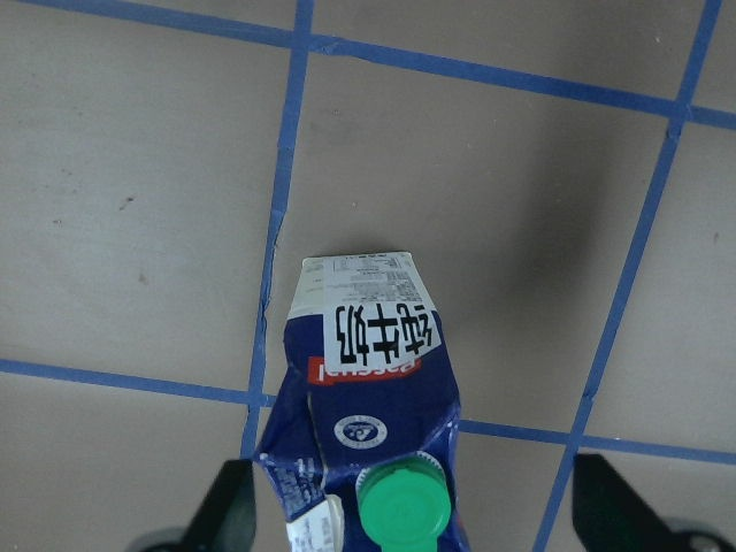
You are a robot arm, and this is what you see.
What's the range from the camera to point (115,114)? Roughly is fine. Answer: 32 cm
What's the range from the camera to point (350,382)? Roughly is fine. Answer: 21 cm
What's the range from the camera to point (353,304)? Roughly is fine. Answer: 26 cm
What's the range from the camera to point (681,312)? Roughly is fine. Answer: 37 cm
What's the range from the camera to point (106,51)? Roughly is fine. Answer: 31 cm
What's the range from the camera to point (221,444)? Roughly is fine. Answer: 39 cm
